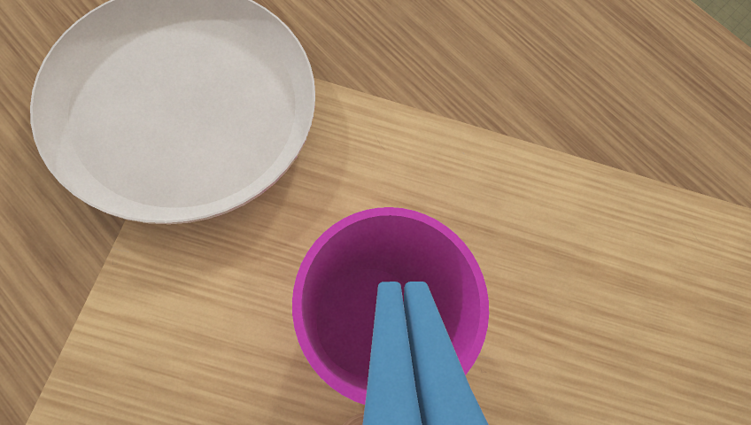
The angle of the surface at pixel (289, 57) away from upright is 61°.
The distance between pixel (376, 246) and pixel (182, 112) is 14.5 cm.
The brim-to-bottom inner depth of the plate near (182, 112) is 1.3 cm.
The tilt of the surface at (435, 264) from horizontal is 89°.
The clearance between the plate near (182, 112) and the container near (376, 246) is 5.6 cm.
